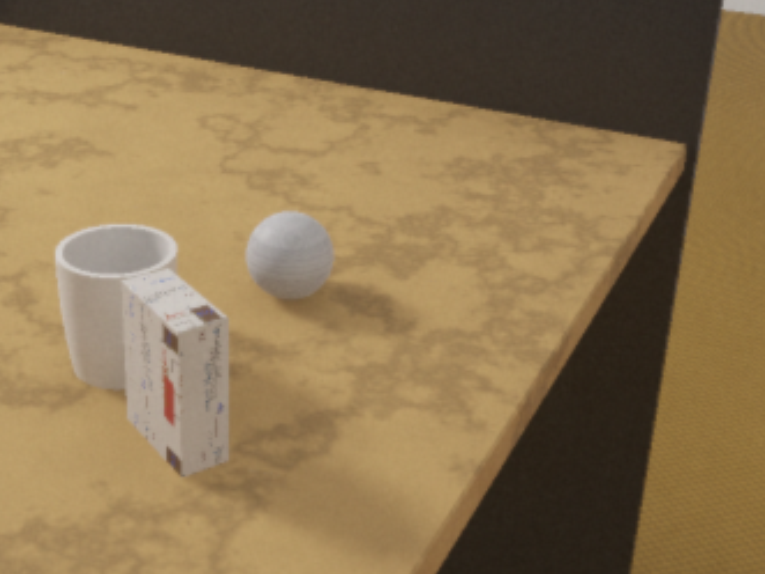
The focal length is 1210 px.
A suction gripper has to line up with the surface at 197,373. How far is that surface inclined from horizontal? 90 degrees
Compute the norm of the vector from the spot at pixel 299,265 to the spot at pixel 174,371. 213 mm
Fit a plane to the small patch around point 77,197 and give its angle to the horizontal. 0 degrees
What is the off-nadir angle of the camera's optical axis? 62 degrees
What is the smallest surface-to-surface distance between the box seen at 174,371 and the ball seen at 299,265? 139 mm
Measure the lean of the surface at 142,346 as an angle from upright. 0 degrees
